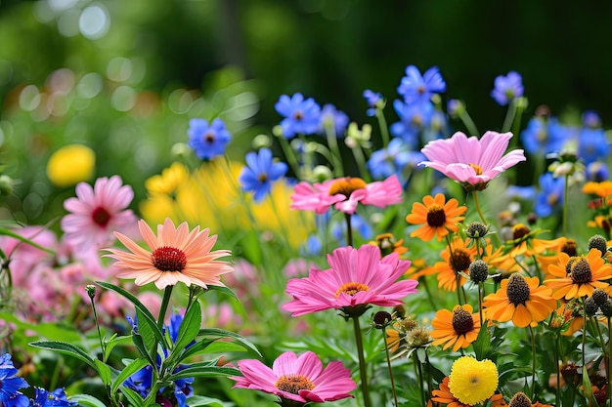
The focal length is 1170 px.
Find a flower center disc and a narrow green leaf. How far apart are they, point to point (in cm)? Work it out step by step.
Flower center disc: at (293, 384), depth: about 66.9 cm
Narrow green leaf: at (65, 350), depth: about 63.7 cm
Difference in the image plane: about 12.7 cm
Depth difference = 66.9 - 63.7 = 3.2 cm
Distance = sqrt(difference in the image plane^2 + depth difference^2) = sqrt(12.7^2 + 3.2^2) = 13.1 cm
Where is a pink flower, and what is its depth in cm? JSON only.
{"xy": [351, 282], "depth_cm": 70.7}
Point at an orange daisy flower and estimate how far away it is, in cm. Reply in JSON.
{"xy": [171, 257], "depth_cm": 65.1}
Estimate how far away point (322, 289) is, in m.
0.689
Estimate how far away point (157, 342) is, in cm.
64.7
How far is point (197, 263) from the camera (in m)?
0.662
